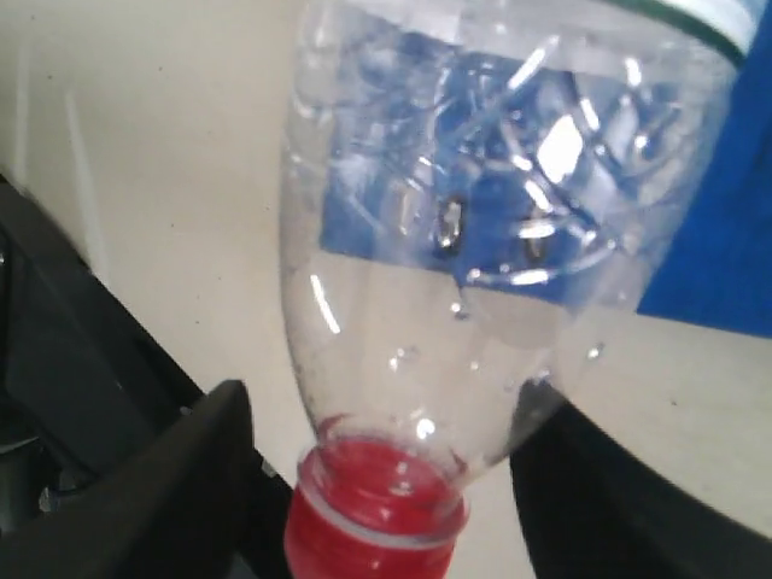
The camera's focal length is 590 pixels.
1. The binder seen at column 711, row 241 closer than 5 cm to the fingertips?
no
